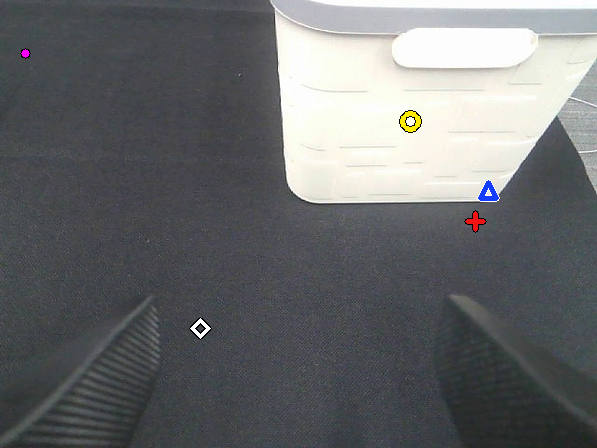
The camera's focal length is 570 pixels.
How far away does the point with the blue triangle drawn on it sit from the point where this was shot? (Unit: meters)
about 0.419 meters
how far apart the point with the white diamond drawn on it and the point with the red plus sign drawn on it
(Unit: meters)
about 0.217 meters
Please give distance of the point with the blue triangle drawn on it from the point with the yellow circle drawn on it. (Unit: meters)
about 0.116 meters
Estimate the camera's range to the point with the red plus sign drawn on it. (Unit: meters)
about 0.427 meters
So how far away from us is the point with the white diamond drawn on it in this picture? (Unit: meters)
about 0.357 meters
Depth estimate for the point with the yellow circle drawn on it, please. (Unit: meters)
about 0.337 meters
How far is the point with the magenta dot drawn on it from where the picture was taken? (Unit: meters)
about 0.535 meters
